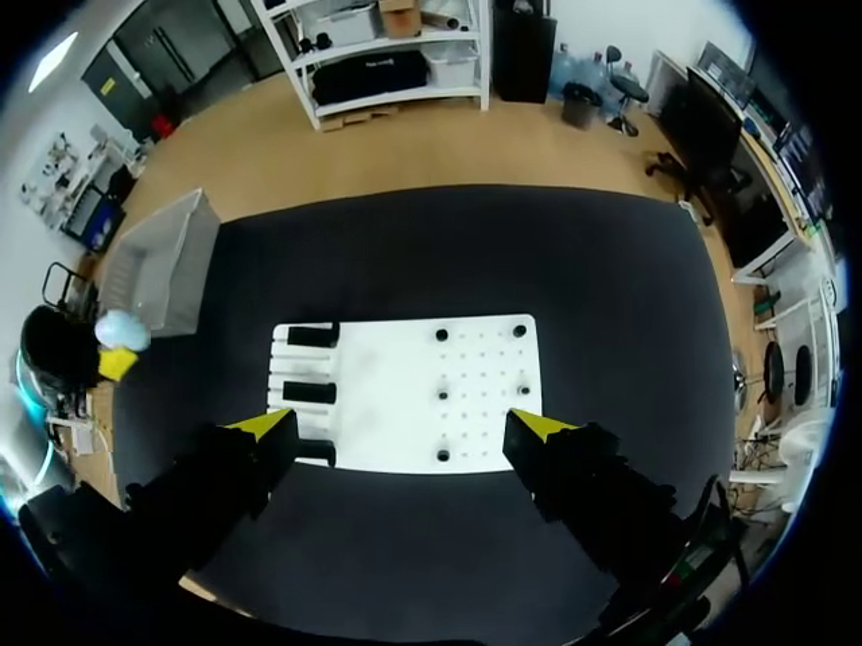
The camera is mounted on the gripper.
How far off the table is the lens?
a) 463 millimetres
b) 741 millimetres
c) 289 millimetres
c)
